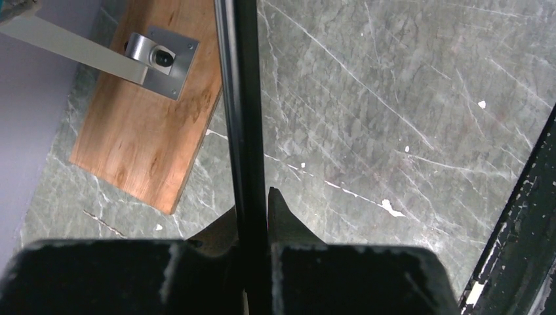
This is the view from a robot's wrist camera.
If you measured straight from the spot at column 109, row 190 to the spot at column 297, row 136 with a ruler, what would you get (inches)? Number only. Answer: 13.4
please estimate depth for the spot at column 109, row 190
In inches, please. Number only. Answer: 19.2
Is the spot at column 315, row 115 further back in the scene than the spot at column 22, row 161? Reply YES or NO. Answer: NO
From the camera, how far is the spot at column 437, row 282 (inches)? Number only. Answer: 1.3
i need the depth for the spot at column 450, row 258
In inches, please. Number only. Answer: 14.3
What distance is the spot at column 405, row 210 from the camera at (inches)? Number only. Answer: 14.9
